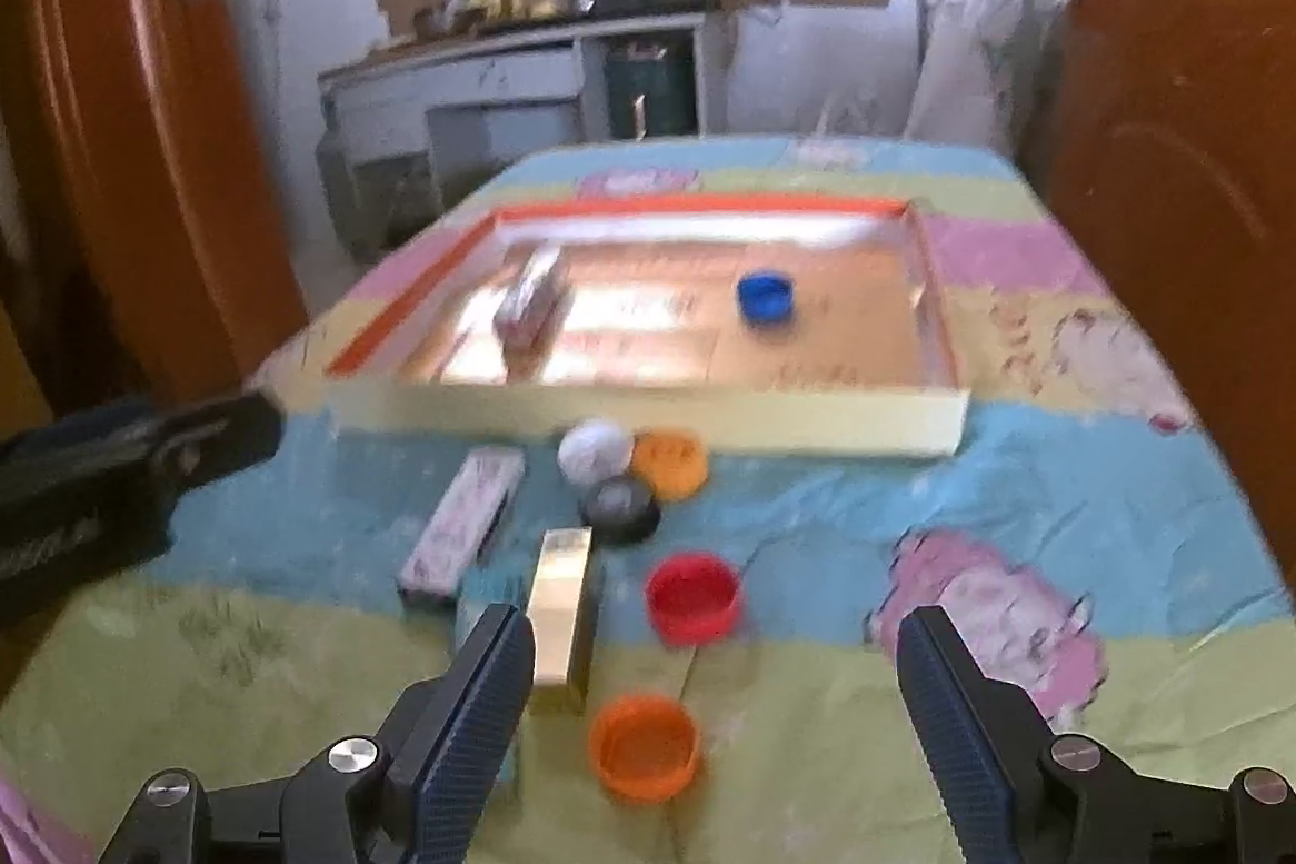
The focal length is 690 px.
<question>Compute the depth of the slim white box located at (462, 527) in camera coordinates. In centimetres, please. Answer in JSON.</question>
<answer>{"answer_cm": 24.5}</answer>
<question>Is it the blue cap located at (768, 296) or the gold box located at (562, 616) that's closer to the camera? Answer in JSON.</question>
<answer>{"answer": "gold box"}</answer>
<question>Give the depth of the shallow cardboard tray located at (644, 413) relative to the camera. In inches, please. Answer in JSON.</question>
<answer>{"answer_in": 11.0}</answer>
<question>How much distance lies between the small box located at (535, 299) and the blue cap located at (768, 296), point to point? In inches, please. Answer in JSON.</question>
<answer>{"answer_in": 5.0}</answer>
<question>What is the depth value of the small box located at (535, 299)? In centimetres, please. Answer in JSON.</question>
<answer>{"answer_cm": 36.3}</answer>
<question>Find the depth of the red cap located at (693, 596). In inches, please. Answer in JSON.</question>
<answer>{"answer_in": 8.6}</answer>
